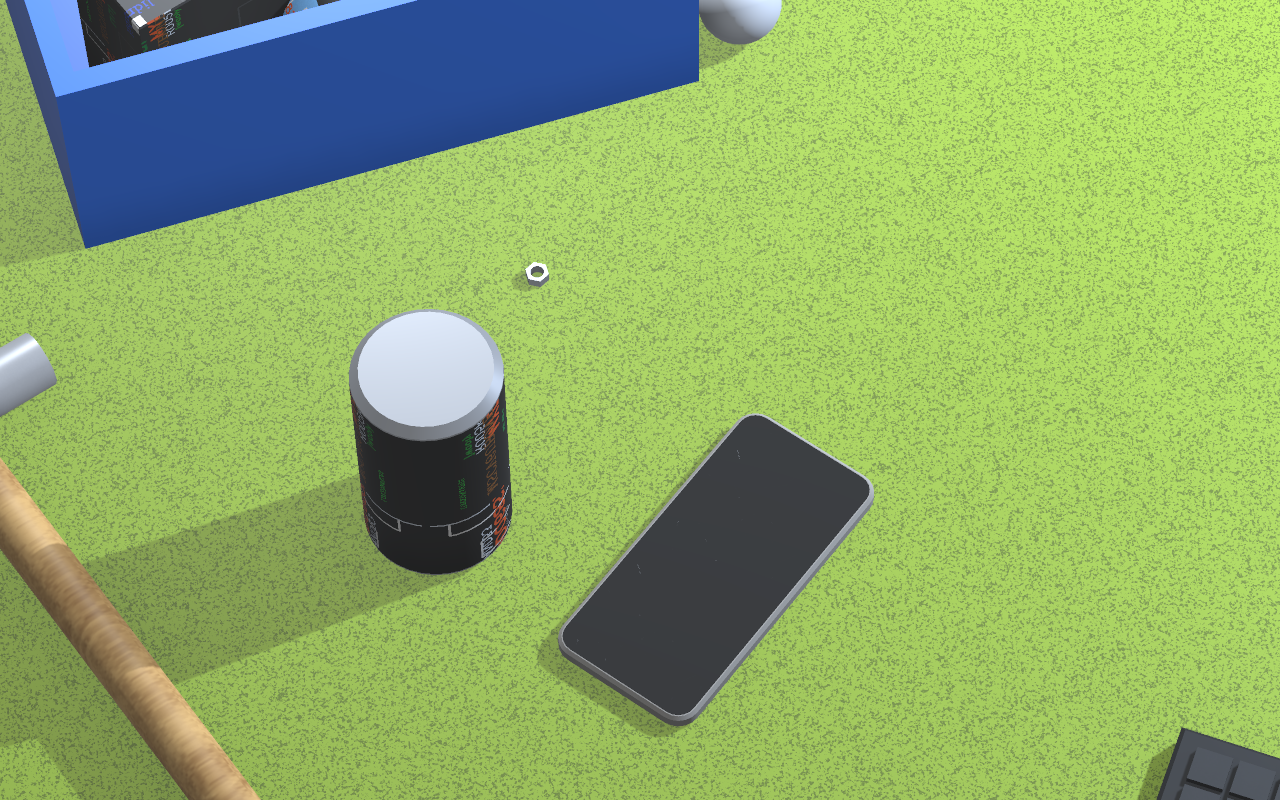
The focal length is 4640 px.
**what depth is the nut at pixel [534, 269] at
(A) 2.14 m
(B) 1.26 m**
A

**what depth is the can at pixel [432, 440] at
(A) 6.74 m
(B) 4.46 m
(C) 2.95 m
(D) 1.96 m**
D

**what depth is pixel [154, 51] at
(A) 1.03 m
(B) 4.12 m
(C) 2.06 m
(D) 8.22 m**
C

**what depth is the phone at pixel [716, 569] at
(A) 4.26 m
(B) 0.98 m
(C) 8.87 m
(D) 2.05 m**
D

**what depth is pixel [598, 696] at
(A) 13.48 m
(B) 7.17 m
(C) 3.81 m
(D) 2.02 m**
D

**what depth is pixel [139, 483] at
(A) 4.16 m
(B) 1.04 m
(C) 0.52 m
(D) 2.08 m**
D

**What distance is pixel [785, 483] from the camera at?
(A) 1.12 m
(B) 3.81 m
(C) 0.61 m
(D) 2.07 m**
D

